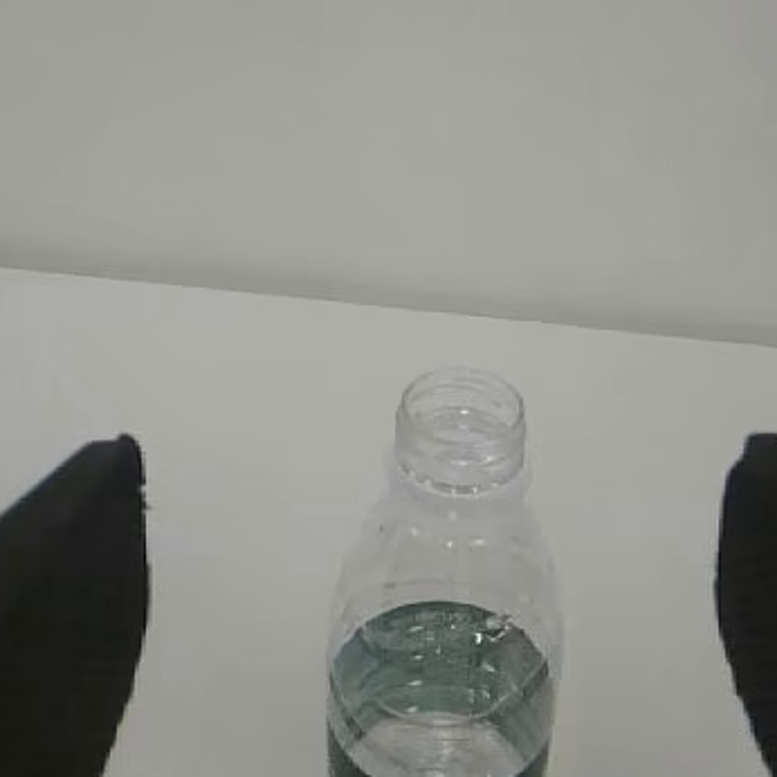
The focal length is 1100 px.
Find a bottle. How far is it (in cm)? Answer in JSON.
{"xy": [445, 638], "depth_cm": 26.1}
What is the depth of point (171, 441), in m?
0.495
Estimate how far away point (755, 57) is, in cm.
52.9
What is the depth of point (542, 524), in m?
0.462
